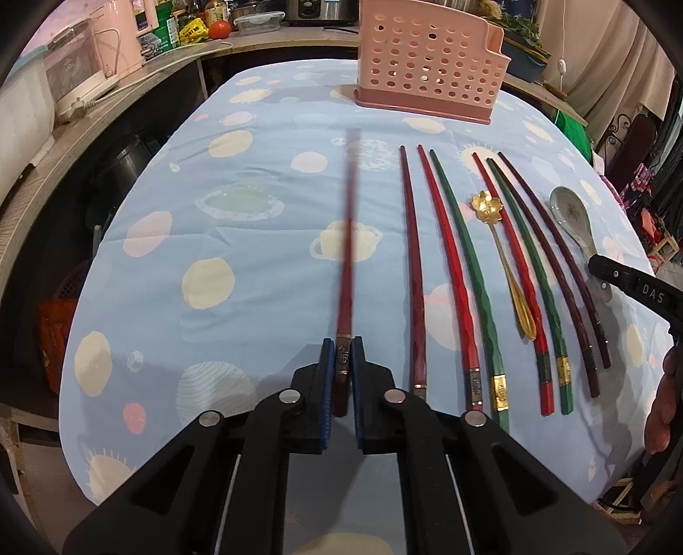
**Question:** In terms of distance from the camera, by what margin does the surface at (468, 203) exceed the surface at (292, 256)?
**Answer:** Approximately 3.2 cm

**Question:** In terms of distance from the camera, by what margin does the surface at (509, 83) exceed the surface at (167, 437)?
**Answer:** Approximately 33.1 cm

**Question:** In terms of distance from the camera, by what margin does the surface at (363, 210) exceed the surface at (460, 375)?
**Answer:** Approximately 5.2 cm

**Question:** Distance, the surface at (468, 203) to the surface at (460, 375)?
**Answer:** Approximately 13.4 cm

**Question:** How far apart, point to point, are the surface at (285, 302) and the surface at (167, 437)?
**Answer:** Approximately 10.4 cm

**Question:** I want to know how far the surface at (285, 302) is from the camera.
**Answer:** Approximately 14.0 cm

